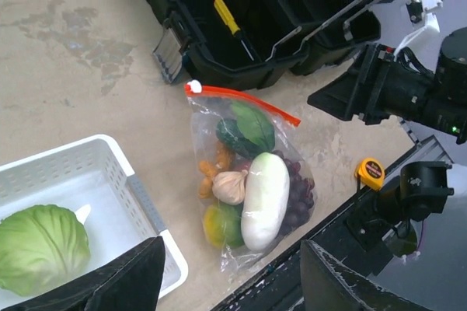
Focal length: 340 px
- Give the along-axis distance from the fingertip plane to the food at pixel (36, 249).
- Roughly 99 mm.
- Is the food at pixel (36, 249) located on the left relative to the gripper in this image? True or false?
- true
